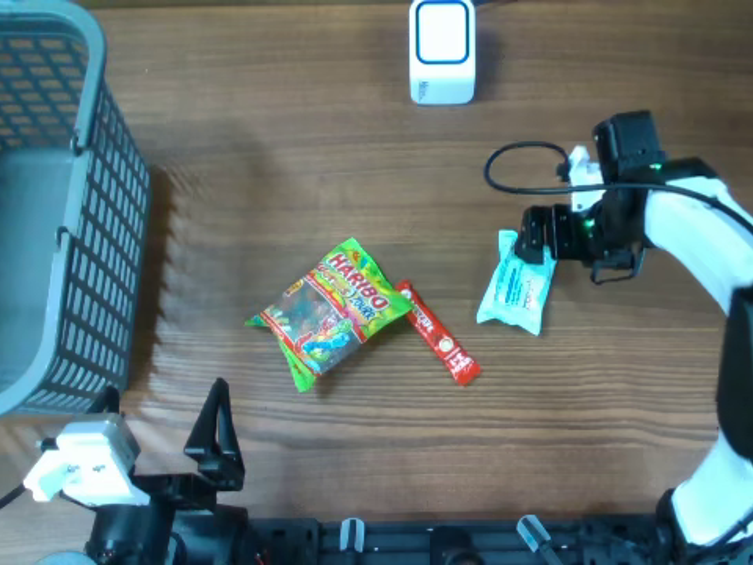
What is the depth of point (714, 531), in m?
0.633
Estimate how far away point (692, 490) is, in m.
0.650
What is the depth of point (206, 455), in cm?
53.9
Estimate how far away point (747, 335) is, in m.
0.467
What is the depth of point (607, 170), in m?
0.752
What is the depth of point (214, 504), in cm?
56.8
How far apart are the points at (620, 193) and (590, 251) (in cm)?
15.1
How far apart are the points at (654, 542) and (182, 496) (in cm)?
45.9
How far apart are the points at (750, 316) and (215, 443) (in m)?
0.389
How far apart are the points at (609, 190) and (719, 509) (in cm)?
30.3
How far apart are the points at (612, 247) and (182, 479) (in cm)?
49.9
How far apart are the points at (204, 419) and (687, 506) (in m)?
0.438
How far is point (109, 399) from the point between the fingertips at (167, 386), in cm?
4.9
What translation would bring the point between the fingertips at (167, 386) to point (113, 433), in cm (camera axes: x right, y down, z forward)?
-4.6, 4.0, 0.2
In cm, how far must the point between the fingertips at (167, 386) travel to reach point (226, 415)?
6.2
